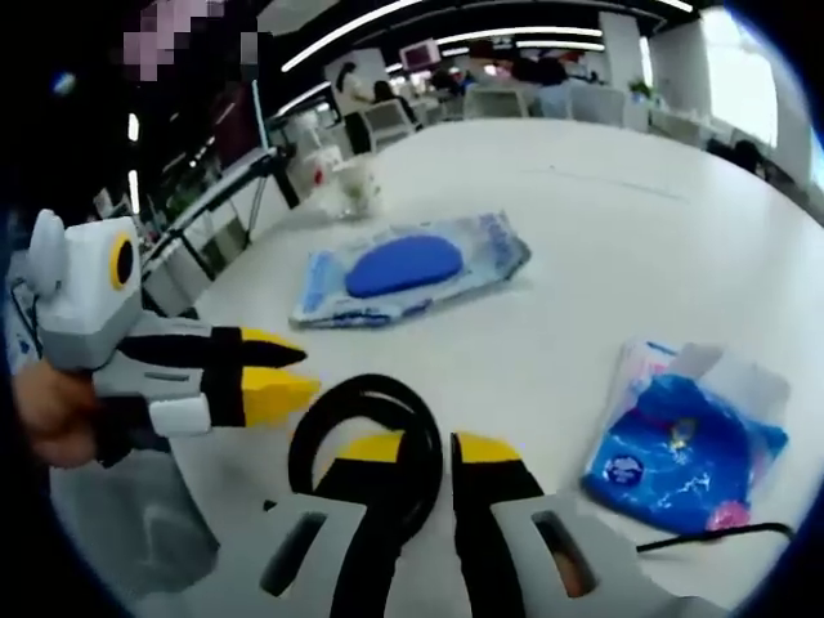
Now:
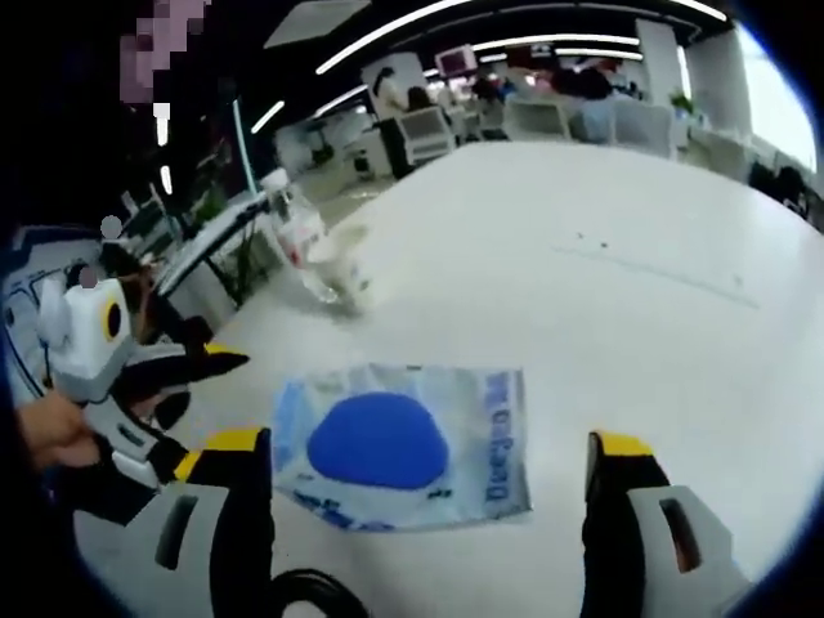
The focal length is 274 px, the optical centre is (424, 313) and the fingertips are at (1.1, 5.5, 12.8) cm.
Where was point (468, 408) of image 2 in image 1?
[469, 232]
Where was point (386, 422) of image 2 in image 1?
[411, 249]
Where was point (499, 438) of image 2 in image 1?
[496, 234]
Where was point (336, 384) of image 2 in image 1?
[363, 244]
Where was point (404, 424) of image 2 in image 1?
[426, 246]
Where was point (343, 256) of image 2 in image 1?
[363, 165]
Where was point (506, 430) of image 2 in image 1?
[500, 230]
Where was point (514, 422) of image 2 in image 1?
[503, 226]
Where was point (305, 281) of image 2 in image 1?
[322, 201]
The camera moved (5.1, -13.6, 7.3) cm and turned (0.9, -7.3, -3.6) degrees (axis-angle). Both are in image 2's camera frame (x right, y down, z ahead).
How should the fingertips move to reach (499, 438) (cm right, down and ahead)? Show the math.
Match in image 1: (496, 234)
Lens distortion: too large to triangulate
Depth: about 14.8 cm
Right of the camera: about 4.5 cm
Down from the camera: about 7.5 cm
Offset = (right, down, depth) - fingertips = (4.5, 7.5, 14.8) - (1.1, 5.5, 12.8) = (3.4, 2.0, 2.0) cm
Between the fingers? no
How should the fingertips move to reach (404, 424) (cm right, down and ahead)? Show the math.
Match in image 1: (426, 246)
Lens distortion: small
With the camera's turn undone = (426, 246) rotated by (-0.9, 7.3, 3.6) degrees = (465, 251)
Shift in y = 251 - 424 = -173 px
Pixels from centre = 251 - 313 = -62 px
Depth = (focal length * move down - pixels from centre * move ahead) / shift = (274 * (-13.6) - (-62) * 7.3) / (-173) = (-3726.4 - (-452.6)) / (-173) = -3273.8 / (-173) = 18.9 cm
Right of the camera: about -1.5 cm
Down from the camera: about 8.1 cm
Offset = (right, down, depth) - fingertips = (-1.5, 8.1, 18.9) - (1.1, 5.5, 12.8) = (-2.6, 2.6, 6.1) cm
Between the fingers? no
